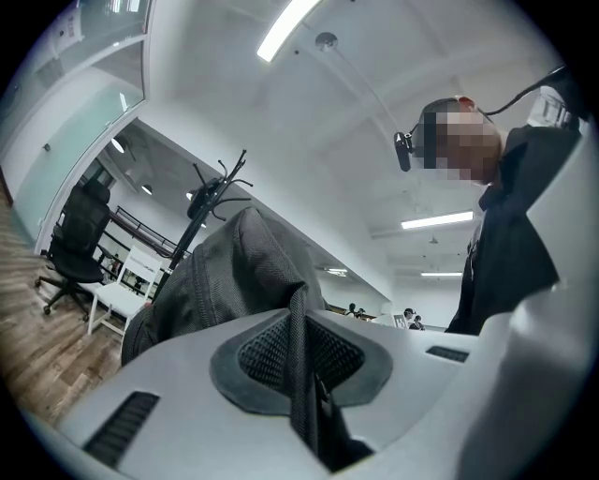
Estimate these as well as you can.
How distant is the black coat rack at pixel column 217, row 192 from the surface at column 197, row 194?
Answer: Approximately 0.10 m
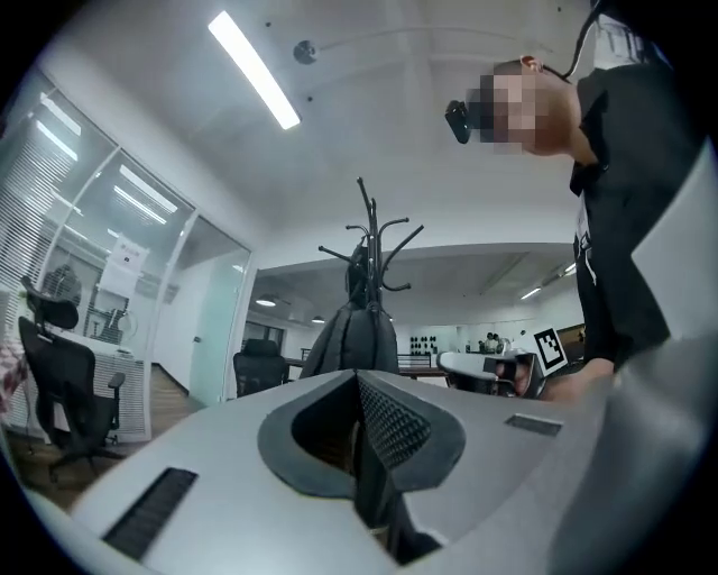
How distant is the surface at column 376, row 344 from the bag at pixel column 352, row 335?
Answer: Approximately 0.05 m
